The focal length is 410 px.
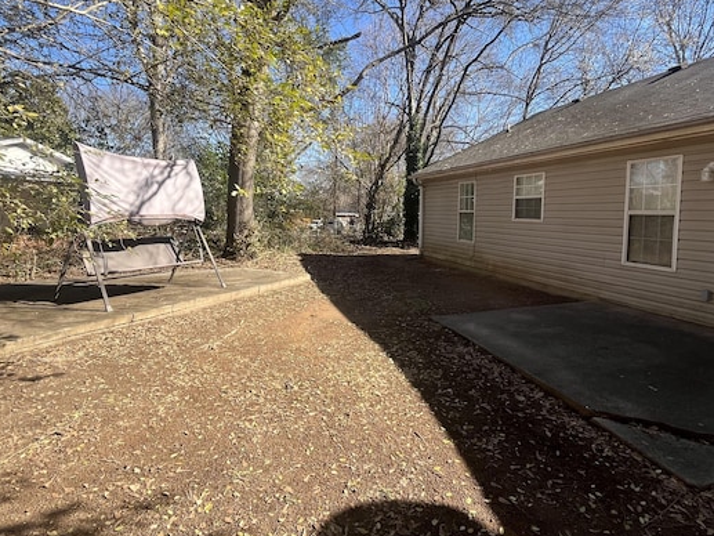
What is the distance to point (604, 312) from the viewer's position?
18.6 feet

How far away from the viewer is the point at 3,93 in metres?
3.07

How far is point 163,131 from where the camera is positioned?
12.6 meters

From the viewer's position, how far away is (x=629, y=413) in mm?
2880

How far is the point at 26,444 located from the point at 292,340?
7.91 ft

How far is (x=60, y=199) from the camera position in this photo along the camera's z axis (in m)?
2.90

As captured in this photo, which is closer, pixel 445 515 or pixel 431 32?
pixel 445 515

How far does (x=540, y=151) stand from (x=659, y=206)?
2.25 metres

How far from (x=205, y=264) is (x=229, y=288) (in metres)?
3.04

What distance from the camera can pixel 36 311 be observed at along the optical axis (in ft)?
17.4

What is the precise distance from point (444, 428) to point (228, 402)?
5.36 ft

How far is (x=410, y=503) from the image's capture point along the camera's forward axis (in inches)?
85.9

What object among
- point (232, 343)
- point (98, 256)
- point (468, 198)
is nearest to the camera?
point (232, 343)

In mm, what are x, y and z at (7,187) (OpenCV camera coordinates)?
(-2171, -513, 2713)

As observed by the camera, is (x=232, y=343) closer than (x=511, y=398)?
No

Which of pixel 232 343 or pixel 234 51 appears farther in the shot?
pixel 232 343

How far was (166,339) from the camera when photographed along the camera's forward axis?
4740 millimetres

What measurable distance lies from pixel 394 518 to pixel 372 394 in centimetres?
136

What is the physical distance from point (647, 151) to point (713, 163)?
0.98m

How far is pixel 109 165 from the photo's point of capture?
18.0 feet

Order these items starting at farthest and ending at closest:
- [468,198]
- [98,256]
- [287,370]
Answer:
[468,198] > [98,256] > [287,370]

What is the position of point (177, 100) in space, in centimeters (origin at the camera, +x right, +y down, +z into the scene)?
(-174, -164, 407)

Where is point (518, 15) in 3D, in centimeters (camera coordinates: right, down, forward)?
(474, -739, 1140)
